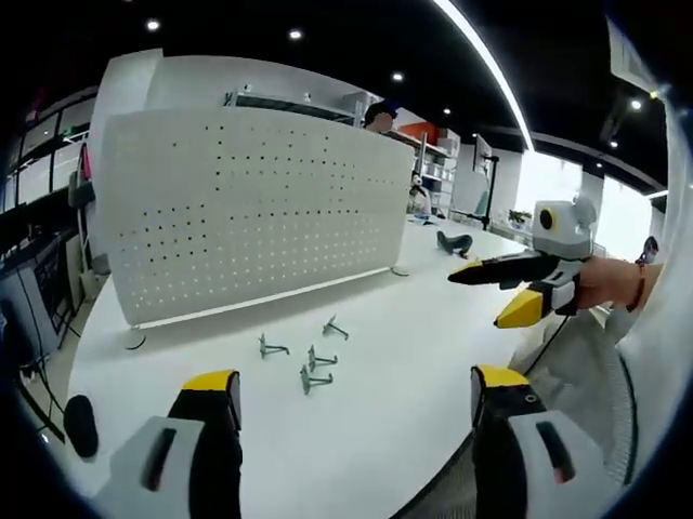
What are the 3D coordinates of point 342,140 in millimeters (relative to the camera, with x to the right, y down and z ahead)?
(-20, -260, 427)

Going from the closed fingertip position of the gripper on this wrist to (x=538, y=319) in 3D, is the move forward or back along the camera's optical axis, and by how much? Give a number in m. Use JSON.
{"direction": "forward", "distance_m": 0.029}

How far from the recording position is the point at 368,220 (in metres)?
0.562

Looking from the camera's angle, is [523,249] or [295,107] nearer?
[523,249]

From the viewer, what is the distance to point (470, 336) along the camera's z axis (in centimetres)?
40.0

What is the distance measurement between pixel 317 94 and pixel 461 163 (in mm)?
3853

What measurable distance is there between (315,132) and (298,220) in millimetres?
177

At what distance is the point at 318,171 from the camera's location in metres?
0.423

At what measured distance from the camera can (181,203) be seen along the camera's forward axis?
279 millimetres

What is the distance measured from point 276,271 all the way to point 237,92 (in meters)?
2.071

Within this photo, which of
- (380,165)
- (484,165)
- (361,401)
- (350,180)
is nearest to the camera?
(361,401)

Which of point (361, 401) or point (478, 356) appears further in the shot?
point (478, 356)

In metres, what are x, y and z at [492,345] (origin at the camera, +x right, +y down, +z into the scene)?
(0.277, 0.160, 0.373)

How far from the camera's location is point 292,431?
20.2 cm

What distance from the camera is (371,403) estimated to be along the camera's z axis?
25.5 cm

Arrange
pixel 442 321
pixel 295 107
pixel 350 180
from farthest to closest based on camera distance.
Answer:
pixel 295 107, pixel 350 180, pixel 442 321

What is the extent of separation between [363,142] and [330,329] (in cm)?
40.0

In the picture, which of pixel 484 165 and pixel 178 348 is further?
pixel 484 165

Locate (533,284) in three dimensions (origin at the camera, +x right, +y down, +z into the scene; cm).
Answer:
(17.0, 1.9, 16.5)

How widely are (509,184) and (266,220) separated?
5.864 meters

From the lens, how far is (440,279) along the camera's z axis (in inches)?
25.95

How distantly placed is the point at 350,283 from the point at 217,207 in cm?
36.2

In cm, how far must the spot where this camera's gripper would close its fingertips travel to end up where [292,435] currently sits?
17.1

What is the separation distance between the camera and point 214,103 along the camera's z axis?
69.18 inches

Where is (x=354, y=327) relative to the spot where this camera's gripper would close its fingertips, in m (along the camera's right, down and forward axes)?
(0.007, 0.064, 0.286)

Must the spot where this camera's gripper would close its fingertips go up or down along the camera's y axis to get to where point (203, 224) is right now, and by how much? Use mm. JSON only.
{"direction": "up", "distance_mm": 117}

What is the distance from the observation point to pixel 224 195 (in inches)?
12.76
